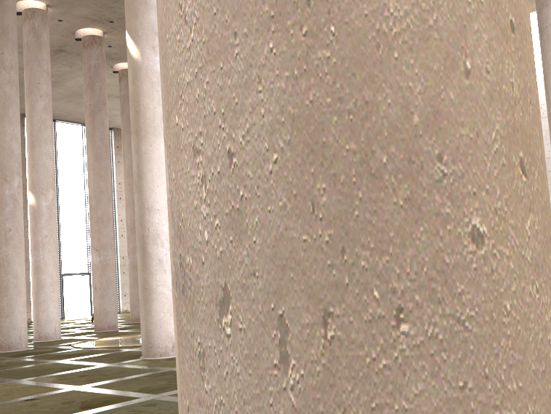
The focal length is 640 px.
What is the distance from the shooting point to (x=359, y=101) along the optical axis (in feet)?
3.43

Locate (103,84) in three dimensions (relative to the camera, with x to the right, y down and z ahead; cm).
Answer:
(-604, -431, 2268)

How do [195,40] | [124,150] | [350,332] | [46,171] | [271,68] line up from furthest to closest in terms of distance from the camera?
[124,150] → [46,171] → [195,40] → [271,68] → [350,332]

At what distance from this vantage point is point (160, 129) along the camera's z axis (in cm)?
1331

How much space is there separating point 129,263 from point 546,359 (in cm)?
2545

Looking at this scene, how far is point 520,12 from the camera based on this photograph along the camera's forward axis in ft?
3.98

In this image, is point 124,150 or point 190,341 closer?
point 190,341

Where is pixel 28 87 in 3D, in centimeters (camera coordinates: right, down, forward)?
(-763, -368, 1995)

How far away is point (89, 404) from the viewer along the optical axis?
27.0 ft

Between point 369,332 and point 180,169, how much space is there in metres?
0.49

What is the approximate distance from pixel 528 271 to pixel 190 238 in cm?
60

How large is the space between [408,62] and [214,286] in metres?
0.50

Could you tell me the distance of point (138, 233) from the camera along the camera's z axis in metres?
13.1

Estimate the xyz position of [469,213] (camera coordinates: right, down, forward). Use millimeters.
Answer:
(317, 11, 1051)

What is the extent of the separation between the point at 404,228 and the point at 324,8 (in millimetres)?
383

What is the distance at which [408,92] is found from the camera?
1.05m

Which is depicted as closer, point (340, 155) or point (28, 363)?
point (340, 155)

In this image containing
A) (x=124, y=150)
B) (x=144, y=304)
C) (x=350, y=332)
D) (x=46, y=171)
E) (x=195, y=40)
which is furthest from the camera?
(x=124, y=150)

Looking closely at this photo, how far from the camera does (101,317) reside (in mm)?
21614

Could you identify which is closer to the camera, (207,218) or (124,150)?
(207,218)

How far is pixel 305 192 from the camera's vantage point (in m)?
1.05

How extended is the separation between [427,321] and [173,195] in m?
0.56

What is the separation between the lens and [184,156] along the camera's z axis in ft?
4.00
